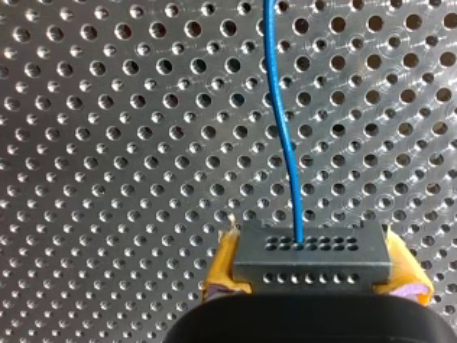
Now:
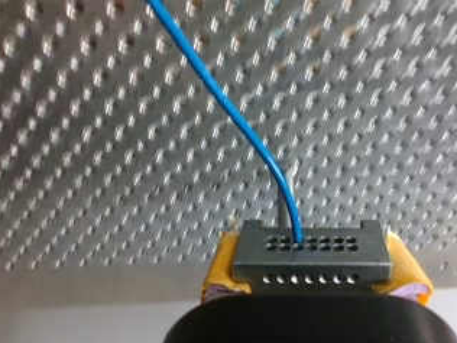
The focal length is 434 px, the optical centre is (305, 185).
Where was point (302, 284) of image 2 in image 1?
moved
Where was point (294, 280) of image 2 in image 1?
moved
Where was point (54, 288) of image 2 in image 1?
out of view
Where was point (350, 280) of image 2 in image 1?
moved
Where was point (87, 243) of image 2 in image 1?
out of view
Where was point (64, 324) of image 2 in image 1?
out of view
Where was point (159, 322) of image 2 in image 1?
out of view
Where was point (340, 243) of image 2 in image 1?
on the gripper
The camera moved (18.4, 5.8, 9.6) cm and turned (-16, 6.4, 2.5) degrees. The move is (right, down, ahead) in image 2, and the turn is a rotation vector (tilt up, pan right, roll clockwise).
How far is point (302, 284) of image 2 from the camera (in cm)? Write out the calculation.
Same point in image 1: it moved, so can't triangulate
Depth ≈ 11.4 cm
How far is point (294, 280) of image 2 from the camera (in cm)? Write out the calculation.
Same point in image 1: it moved, so can't triangulate
Depth ≈ 11.4 cm
